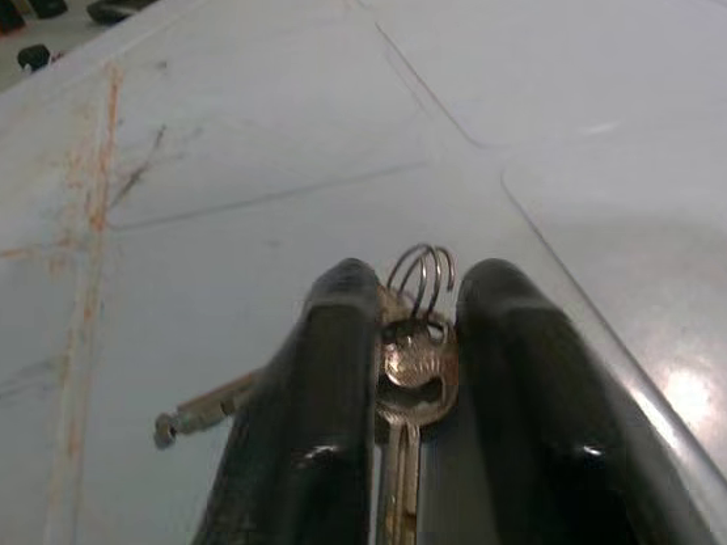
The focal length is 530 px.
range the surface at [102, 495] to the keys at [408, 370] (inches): 2.4
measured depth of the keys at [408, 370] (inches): 3.9
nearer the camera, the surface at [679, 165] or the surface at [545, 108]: surface at [679, 165]
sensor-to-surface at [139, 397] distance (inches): 4.4
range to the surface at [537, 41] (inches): 7.4
